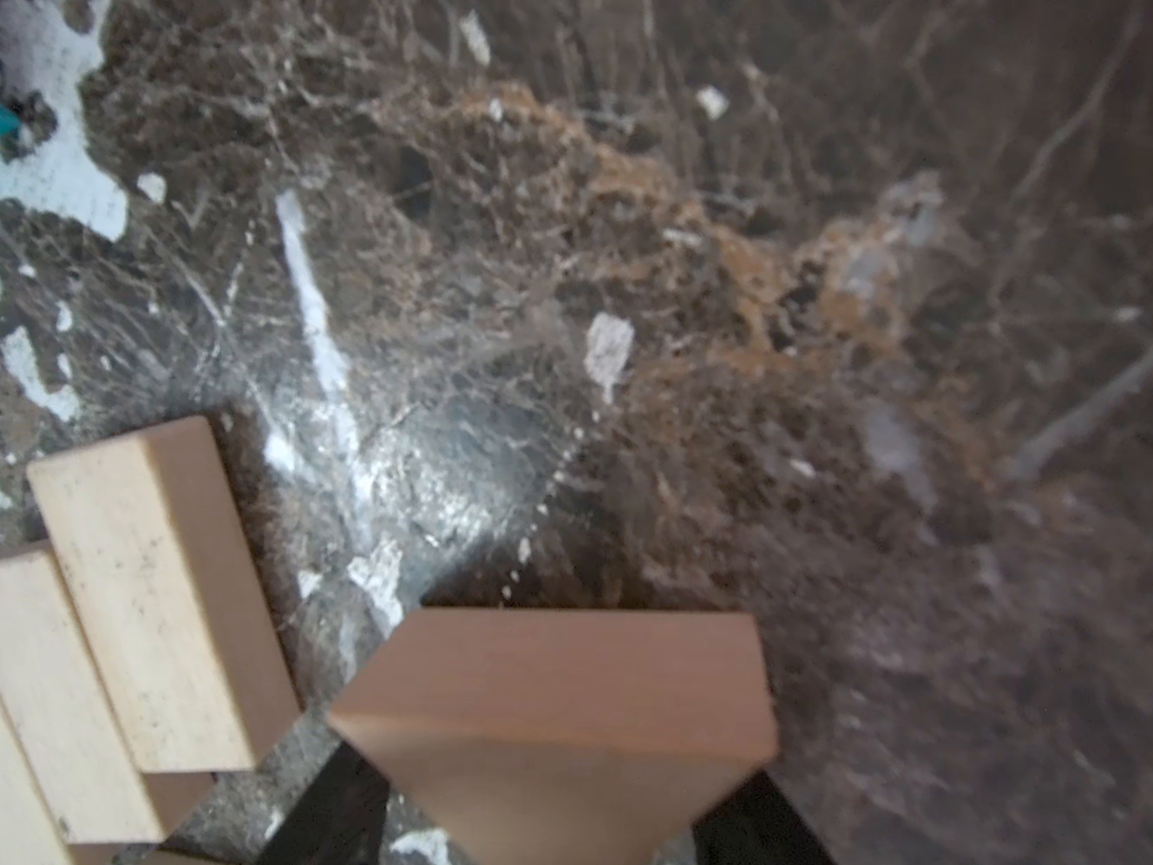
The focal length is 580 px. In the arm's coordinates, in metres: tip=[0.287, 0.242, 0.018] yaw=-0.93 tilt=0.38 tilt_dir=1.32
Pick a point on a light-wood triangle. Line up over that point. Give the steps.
Light-wood triangle: at (564, 709)
Going straight down, the gripper lands at: (538, 753)
Error right in the picture ≈ 0.008 m
Error up in the picture ≈ 0.020 m
Picture right, in the arm's axes = (cos(yaw), sin(yaw)) = (cos(-0.93), sin(-0.93)) = (0.598, -0.802)
Picture up, in the arm's axes = (-sin(yaw), cos(yaw)) = (0.802, 0.598)
Move = error right × picture right + error up × picture up = 0.008 × (0.598, -0.802) + 0.020 × (0.802, 0.598) = (0.021, 0.006) m
New position = tip + move = (0.287, 0.242) + (0.021, 0.006) = (0.308, 0.248) m
Length of the move = √(0.021² + 0.006²) = 0.022 m
Already lined up (within 0.02 m)? 0.022 ≥ 0.02, so no
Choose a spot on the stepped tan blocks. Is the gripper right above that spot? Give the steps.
Stepped tan blocks: at (150, 592)
Going straight down, the gripper lands at: (538, 753)
Error right in the picture ≈ -0.069 m
Error up in the picture ≈ 0.020 m
Picture right, in the arm's axes = (cos(yaw), sin(yaw)) = (cos(-0.93), sin(-0.93)) = (0.598, -0.802)
Picture up, in the arm's axes = (-sin(yaw), cos(yaw)) = (0.802, 0.598)
Move = error right × picture right + error up × picture up = -0.069 × (0.598, -0.802) + 0.020 × (0.802, 0.598) = (-0.025, 0.067) m
New position = tip + move = (0.287, 0.242) + (-0.025, 0.067) = (0.262, 0.309) m
Length of the move = √((-0.025)² + 0.067²) = 0.072 m
Lined up (within 0.02 m)? 0.072 ≥ 0.02, so no
